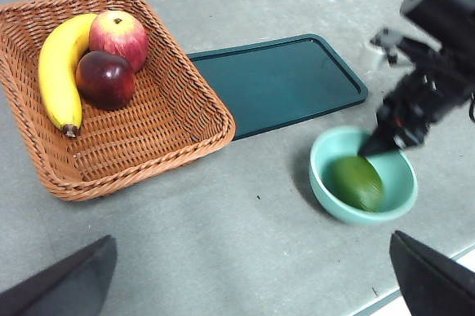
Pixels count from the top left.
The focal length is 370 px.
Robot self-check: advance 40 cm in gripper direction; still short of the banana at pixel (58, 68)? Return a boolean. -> False
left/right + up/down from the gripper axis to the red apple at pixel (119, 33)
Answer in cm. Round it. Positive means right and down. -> -16, -5
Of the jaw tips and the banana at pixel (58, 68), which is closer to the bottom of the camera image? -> The jaw tips
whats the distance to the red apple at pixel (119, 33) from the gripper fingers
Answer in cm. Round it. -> 39
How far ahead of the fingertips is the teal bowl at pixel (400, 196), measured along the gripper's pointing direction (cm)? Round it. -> 28
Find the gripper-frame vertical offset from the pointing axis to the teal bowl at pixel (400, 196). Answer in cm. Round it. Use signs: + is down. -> 13
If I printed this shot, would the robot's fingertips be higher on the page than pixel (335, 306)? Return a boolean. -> True
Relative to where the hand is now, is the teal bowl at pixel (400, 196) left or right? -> right
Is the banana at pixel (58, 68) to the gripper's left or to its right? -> left
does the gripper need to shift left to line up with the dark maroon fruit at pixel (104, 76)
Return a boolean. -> True
